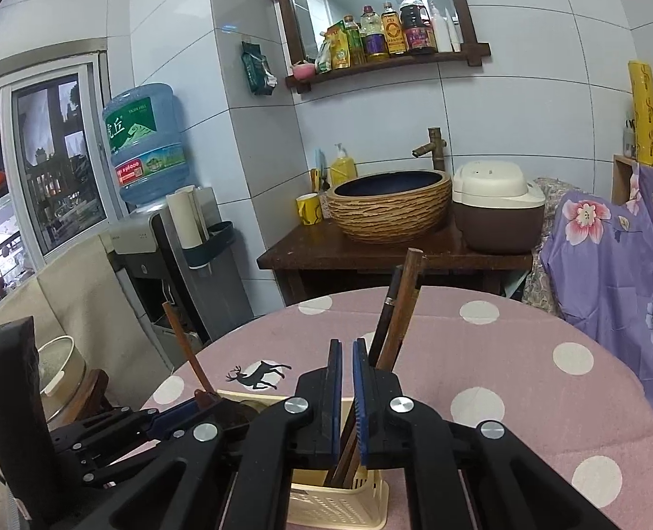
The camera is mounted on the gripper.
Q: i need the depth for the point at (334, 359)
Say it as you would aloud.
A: eleven centimetres
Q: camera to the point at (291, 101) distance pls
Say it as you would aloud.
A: one hundred six centimetres
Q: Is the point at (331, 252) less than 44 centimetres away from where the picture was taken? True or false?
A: false
